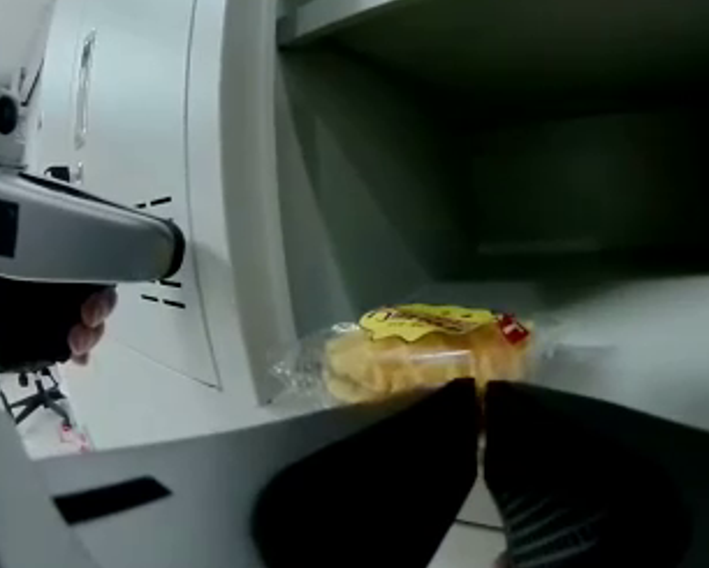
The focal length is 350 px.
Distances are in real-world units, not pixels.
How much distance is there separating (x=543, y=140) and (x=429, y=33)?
28.7cm

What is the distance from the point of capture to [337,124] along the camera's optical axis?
0.797ft

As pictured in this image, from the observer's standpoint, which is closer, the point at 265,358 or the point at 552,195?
the point at 265,358

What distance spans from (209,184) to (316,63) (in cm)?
12.1

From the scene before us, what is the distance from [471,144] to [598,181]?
19.0 centimetres

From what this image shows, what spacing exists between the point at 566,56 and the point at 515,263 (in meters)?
0.258

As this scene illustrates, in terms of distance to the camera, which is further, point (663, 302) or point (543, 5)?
point (663, 302)

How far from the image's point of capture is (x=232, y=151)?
15.4cm

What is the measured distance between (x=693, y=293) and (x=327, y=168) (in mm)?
292

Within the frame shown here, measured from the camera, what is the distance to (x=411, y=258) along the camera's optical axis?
1.126 ft

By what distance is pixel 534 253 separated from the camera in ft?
1.402

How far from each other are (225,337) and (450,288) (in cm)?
22.5

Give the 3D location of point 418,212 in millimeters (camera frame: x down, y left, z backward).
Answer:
(-72, -62, -349)

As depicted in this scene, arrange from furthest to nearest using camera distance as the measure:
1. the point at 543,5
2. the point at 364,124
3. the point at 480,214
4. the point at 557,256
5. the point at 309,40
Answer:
1. the point at 480,214
2. the point at 557,256
3. the point at 364,124
4. the point at 309,40
5. the point at 543,5

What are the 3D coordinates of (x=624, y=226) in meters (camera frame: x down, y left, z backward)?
(-0.062, -0.339, -0.353)

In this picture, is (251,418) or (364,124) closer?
(251,418)

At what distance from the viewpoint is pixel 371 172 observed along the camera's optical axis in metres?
0.283

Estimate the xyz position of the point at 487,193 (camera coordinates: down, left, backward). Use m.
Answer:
(-0.126, -0.184, -0.459)

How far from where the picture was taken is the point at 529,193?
0.421m

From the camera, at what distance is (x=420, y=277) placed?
0.358 metres

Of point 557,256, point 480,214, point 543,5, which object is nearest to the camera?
point 543,5

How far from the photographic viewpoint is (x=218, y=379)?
19.6 cm

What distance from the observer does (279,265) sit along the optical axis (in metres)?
0.177
